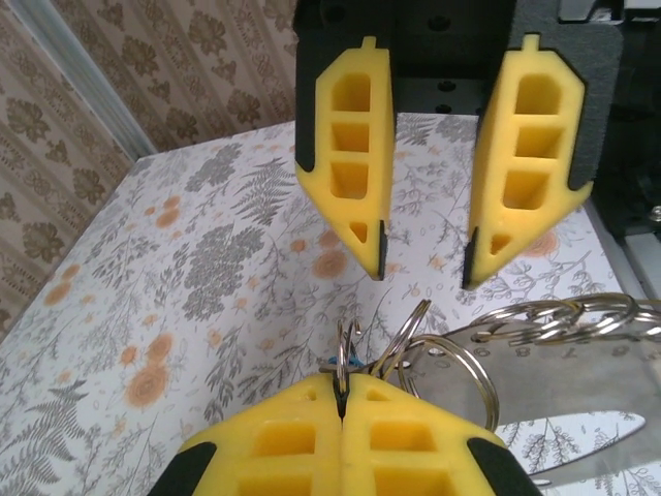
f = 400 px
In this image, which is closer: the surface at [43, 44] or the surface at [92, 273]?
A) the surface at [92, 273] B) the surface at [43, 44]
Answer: A
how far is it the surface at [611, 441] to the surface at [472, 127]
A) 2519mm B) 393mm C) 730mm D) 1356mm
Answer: B
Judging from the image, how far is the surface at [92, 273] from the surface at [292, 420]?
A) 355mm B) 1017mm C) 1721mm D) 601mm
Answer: D
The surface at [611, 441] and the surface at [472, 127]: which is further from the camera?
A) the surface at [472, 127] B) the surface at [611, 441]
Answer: A
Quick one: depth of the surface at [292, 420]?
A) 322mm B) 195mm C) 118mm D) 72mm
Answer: D
